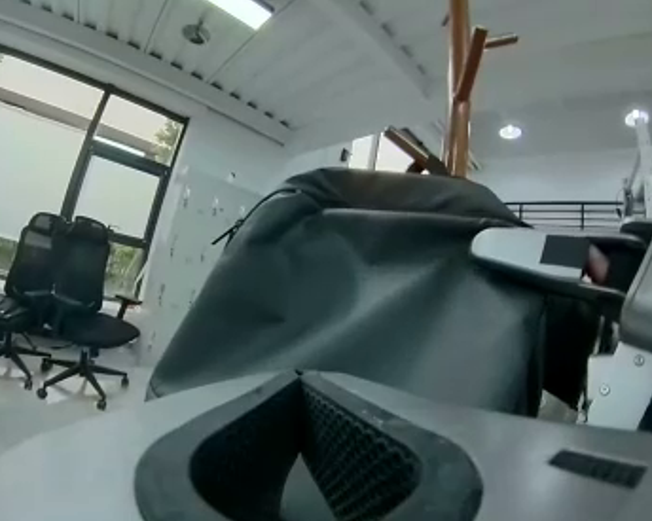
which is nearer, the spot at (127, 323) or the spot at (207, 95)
The spot at (127, 323)
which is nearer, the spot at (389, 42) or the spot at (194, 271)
The spot at (389, 42)
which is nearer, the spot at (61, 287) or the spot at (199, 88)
The spot at (61, 287)
